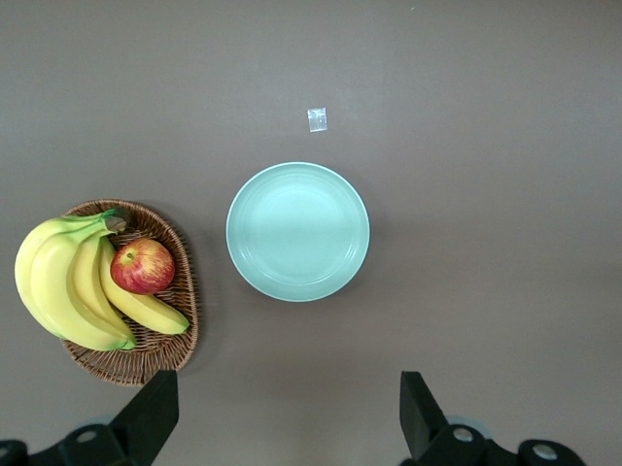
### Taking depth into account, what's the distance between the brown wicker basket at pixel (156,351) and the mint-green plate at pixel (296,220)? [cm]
Approximately 29.4cm

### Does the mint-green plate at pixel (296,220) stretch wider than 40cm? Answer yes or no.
No

